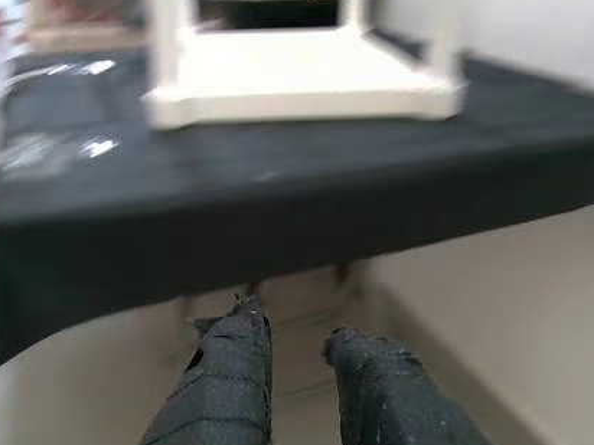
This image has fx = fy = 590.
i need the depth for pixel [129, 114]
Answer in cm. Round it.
72 cm
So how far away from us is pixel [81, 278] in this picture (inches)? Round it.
18 in
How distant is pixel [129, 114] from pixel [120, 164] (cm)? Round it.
18 cm
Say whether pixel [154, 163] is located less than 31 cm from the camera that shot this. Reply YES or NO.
NO
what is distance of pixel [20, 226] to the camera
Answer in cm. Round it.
43 cm
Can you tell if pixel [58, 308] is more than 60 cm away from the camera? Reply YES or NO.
NO
